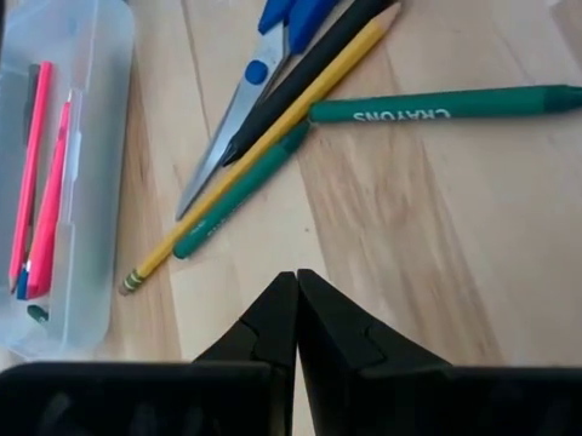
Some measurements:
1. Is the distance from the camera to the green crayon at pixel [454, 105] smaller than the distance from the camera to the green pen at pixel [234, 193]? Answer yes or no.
yes
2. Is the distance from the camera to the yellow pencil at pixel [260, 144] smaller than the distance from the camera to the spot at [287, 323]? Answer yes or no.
no
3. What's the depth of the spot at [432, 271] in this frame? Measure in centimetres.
12.7
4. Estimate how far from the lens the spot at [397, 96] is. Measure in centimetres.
13.3
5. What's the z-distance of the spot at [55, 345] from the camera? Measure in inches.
7.5
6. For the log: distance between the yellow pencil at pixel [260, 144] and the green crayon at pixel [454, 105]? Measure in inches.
2.9
